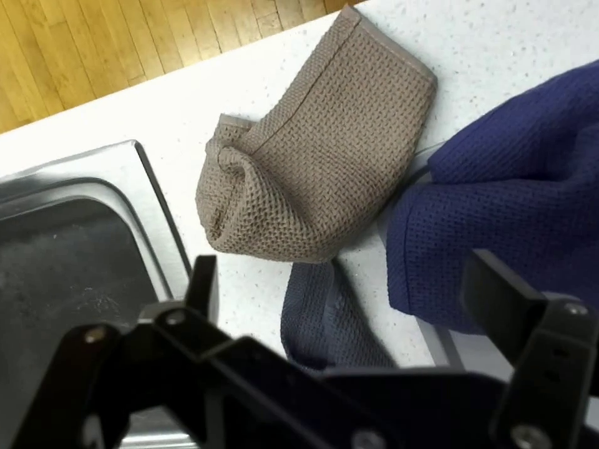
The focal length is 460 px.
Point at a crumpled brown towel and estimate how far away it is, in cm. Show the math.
Position in the image: (332, 150)
Endpoints: (224, 253), (398, 45)
Size in pixels = √((398 − 224)² + (253 − 45)²) = 271 px
True size ≈ 19.5 cm
Distance = focal length × true size ÷ size in pixels = 460 × 19.5 ÷ 271 = 33.1 cm
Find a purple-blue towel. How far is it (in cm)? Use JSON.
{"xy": [531, 186], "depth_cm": 27.1}
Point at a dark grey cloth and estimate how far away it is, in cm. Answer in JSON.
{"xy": [322, 318], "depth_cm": 39.9}
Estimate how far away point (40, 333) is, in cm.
64.3
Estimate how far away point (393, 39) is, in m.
0.34
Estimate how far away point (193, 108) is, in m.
0.39
